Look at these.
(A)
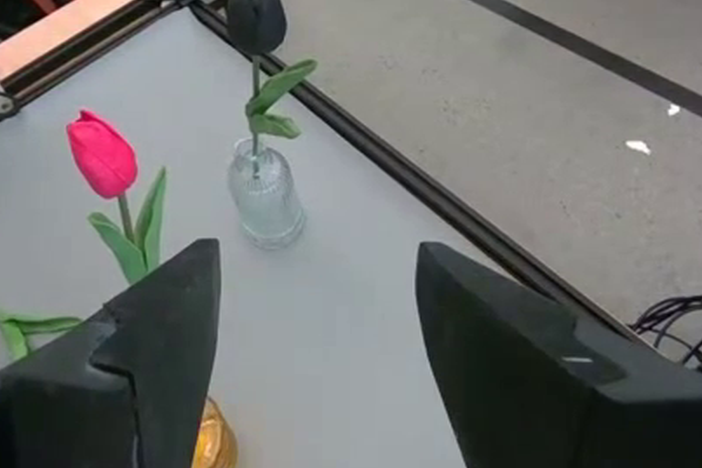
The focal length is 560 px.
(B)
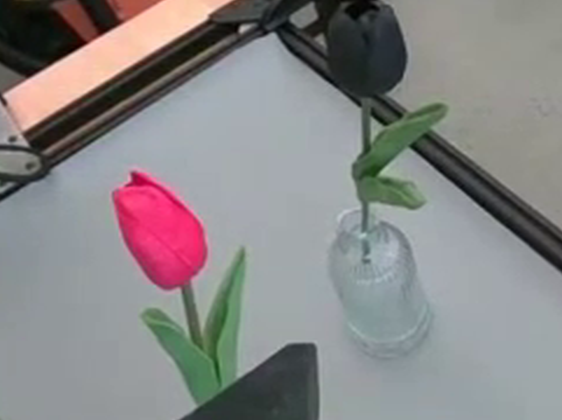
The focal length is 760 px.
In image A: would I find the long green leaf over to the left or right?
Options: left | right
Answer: left
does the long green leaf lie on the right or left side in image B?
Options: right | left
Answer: left
